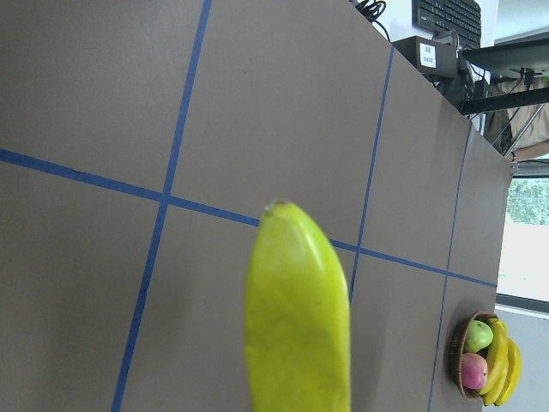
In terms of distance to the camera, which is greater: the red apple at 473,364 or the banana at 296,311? red apple
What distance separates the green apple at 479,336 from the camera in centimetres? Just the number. 100.1
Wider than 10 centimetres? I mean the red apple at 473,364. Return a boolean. false
